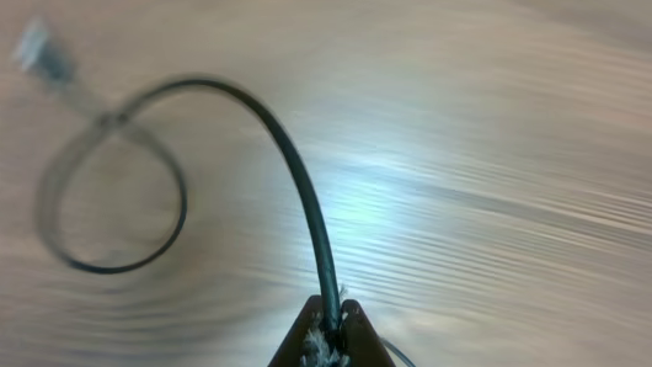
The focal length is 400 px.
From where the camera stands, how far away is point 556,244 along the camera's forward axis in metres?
0.285

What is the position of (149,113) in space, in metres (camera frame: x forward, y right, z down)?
(0.250, -0.109, -0.043)

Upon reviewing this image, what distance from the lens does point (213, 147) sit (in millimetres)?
255

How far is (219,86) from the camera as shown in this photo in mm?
256

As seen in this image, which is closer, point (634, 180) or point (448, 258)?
point (448, 258)

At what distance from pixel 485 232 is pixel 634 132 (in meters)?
0.146

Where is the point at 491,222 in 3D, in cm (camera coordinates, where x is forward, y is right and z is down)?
(27.8, 11.7, 2.7)

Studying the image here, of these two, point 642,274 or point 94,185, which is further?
point 642,274

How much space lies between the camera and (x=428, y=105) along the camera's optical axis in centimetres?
27.4

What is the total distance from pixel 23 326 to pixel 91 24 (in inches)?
7.26

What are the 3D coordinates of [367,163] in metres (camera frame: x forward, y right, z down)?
(0.267, 0.028, -0.014)

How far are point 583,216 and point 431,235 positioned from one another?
4.73 inches

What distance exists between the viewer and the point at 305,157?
0.262 metres

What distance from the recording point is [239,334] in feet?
0.832

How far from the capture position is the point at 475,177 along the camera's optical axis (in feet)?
0.910

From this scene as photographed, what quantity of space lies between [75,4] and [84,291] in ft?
0.572

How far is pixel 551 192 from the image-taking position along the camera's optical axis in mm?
285

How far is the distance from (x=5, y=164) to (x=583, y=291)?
391 mm

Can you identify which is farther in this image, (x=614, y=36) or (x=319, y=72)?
(x=614, y=36)

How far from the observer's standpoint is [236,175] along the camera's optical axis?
25.6 centimetres

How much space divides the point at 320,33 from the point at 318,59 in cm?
1.8
